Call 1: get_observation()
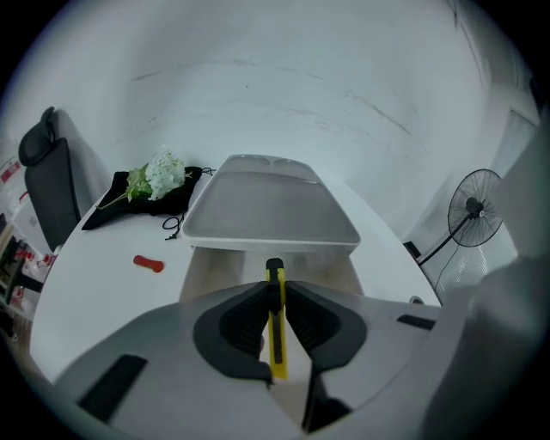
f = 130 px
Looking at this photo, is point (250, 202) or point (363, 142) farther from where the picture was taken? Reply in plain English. Between point (363, 142) and point (250, 202), the one that lies farther from the camera is point (363, 142).
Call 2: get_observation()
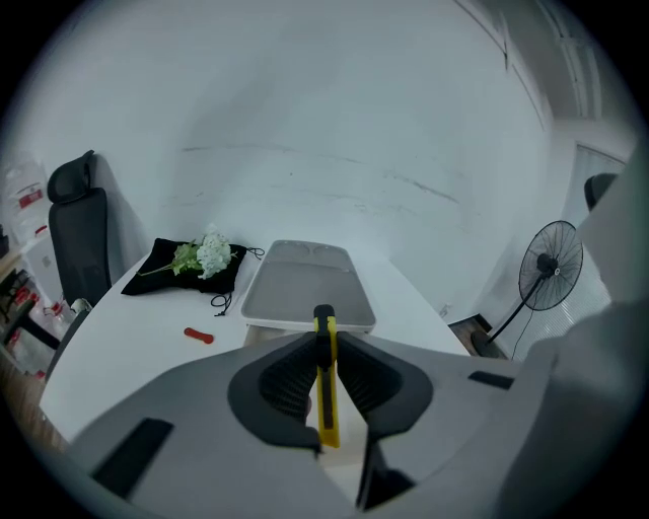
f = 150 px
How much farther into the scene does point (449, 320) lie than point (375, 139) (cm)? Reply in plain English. In this image, point (449, 320) is behind point (375, 139) by roughly 83.9 cm.
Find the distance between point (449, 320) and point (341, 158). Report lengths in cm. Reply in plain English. A straight line from point (449, 320) to point (341, 158) would be 169.8 cm long.
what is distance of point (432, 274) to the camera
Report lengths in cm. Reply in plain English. From where the picture was taken, point (432, 274) is about 73.5 cm away.
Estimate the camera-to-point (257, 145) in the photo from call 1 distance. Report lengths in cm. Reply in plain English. Relative to the camera, point (257, 145) in the photo from call 1 sits at a depth of 35.4 cm.
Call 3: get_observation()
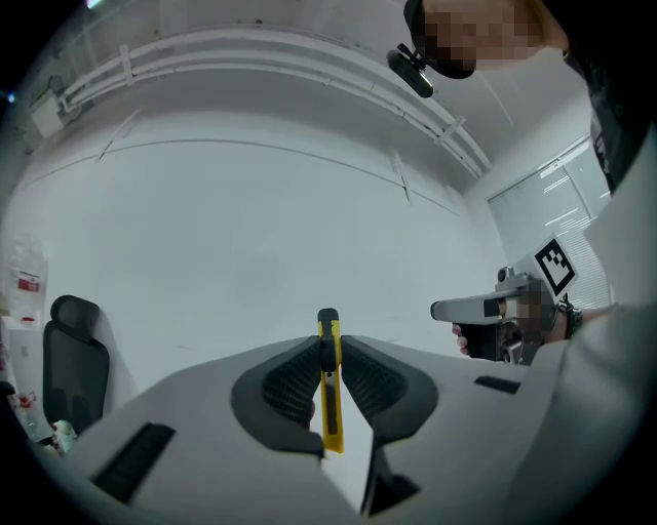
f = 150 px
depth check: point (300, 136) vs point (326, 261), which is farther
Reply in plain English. Measured from the camera, the farther of point (300, 136) and point (326, 261) is point (300, 136).
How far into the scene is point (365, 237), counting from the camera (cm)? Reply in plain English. Looking through the camera, point (365, 237) is about 81.2 cm away.
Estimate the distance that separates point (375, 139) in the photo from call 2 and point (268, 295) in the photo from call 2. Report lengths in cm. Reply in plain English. The distance separating point (375, 139) in the photo from call 2 and point (268, 295) in the photo from call 2 is roughly 49.6 cm.
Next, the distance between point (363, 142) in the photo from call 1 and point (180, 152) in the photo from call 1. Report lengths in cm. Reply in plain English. The actual distance between point (363, 142) in the photo from call 1 and point (180, 152) in the photo from call 1 is close to 62.0 cm.
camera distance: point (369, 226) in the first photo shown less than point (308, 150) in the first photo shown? yes
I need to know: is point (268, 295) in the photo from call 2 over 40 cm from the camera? no
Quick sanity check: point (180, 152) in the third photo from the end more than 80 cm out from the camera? no
